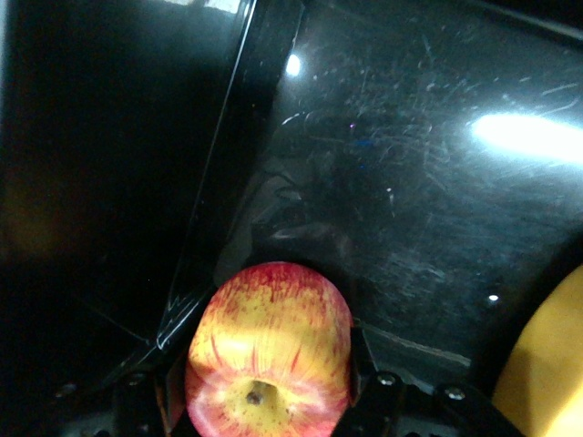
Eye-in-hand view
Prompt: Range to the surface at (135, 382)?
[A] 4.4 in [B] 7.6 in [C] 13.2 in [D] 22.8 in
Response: A

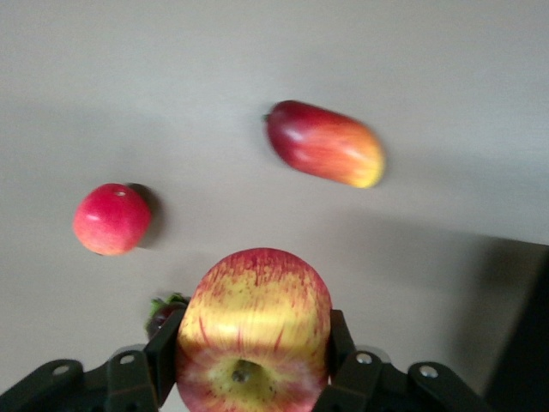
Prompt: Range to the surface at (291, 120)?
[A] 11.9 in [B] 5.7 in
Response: A

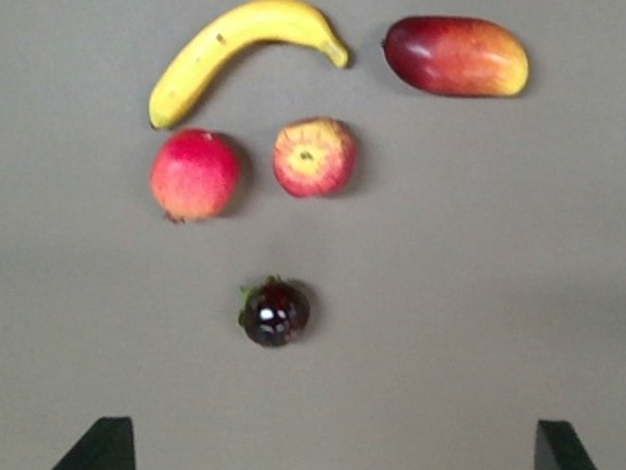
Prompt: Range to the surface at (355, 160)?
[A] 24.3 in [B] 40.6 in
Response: A

